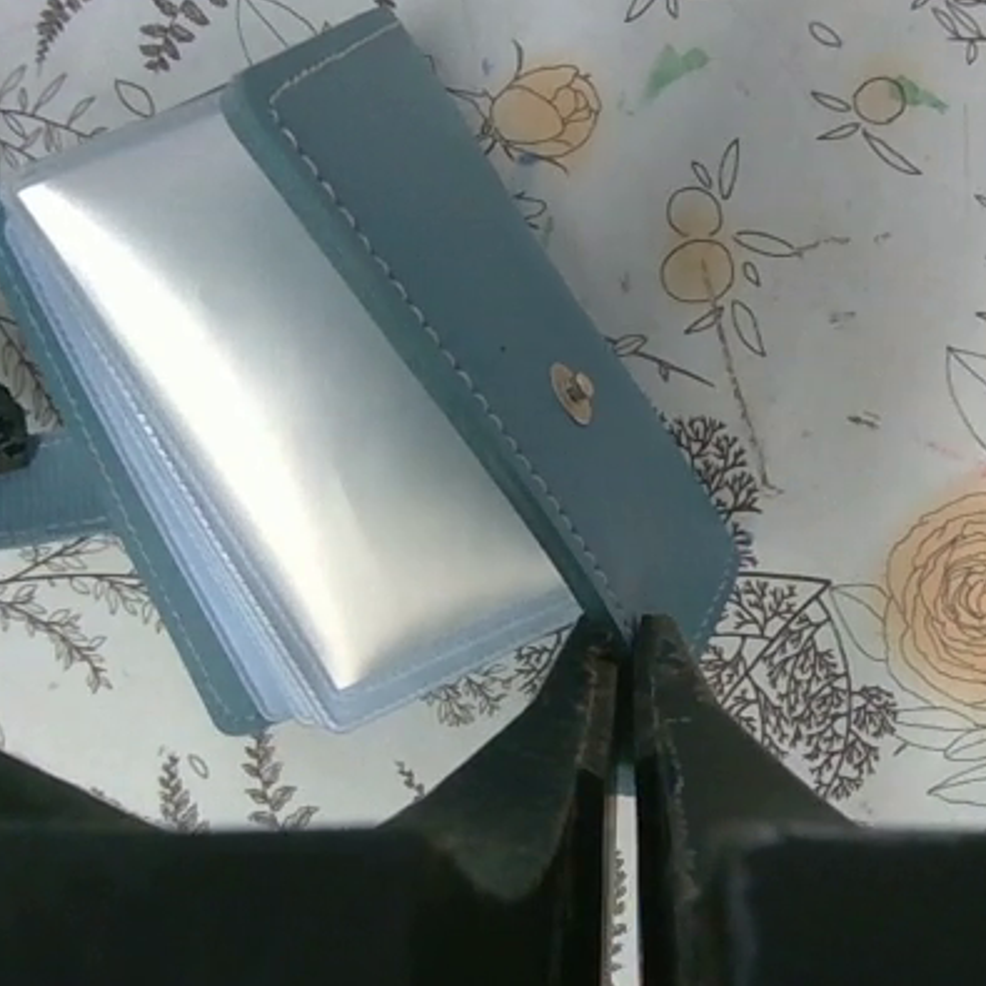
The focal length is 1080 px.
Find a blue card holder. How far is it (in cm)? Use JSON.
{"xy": [370, 458], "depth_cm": 16.6}
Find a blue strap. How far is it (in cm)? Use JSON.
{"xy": [26, 507], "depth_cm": 19.6}
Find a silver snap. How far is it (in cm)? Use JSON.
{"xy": [567, 383], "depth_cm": 16.0}
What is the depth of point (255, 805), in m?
0.21
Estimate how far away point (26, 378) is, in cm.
20.5
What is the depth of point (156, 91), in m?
0.20
